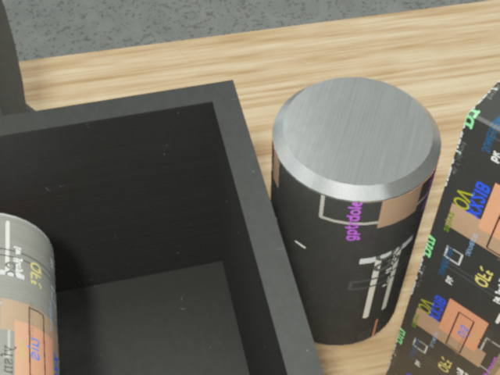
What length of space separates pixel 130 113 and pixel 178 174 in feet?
0.146

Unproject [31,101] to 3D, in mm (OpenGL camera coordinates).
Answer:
(-138, 54, -475)

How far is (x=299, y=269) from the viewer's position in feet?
1.058

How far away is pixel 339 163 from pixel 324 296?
2.94 inches

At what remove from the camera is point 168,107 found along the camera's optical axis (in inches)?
11.89

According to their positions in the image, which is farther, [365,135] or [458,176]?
[365,135]

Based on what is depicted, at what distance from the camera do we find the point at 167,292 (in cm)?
38.3

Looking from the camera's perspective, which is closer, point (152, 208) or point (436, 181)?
point (152, 208)

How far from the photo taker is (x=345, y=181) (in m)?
0.275

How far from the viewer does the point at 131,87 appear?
0.483m

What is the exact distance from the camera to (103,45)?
175.0 centimetres

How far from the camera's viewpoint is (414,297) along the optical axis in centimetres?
29.3

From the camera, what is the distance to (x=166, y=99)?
1.000ft

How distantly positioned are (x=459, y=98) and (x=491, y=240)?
0.818ft

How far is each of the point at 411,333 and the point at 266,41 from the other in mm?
260

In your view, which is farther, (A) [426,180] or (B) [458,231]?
(A) [426,180]

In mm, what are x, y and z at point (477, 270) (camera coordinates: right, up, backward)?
(78, -28, -257)
